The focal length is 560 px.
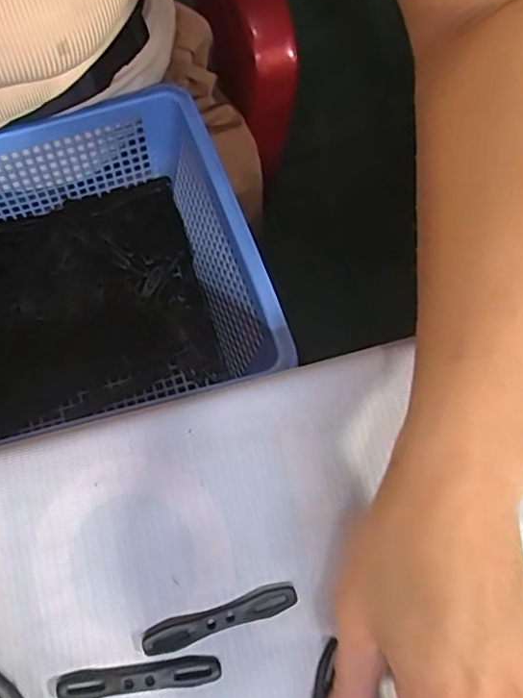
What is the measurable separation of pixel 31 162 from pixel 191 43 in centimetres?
17.0

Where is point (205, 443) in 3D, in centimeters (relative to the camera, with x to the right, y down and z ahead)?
(-2.7, 4.4, 25.8)

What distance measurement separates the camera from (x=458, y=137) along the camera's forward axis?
249 mm

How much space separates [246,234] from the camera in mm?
351

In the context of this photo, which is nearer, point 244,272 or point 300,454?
point 300,454

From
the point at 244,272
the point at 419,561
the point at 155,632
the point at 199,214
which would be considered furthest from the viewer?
the point at 199,214

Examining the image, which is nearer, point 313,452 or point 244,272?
point 313,452

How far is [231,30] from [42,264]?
0.25m

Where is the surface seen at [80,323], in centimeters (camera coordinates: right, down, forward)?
(-14.0, -2.0, 41.3)

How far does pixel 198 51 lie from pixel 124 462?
362 mm

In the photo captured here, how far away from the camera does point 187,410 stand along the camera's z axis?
0.850 ft

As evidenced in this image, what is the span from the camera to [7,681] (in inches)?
9.01

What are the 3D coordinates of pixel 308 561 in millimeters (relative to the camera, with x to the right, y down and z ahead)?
(19, 95, 256)

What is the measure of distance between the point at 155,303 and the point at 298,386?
0.19 m

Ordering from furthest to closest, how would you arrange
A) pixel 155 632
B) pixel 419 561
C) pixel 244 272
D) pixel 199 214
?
pixel 199 214 > pixel 244 272 > pixel 155 632 > pixel 419 561

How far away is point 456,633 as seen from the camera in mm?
186

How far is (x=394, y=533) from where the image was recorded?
0.660 feet

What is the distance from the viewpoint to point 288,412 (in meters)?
0.27

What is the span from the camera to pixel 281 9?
1.489 ft

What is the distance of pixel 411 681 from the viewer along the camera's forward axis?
19.0 cm

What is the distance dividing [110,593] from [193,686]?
0.05 metres

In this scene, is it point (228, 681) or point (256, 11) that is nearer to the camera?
point (228, 681)

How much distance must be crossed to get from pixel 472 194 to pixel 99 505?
0.21 m
